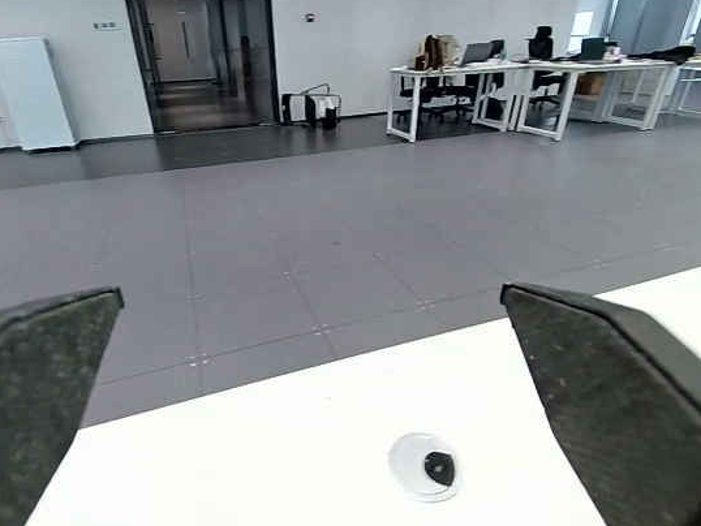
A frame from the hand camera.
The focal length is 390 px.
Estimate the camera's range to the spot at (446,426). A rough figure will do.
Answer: 352 mm
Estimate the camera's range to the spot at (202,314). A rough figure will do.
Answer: 1602 mm
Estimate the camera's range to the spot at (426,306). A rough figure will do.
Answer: 1608 mm
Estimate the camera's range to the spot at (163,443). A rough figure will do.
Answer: 336 mm
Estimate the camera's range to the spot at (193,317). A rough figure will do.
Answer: 1583 mm
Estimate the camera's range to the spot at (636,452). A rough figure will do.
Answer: 58 mm
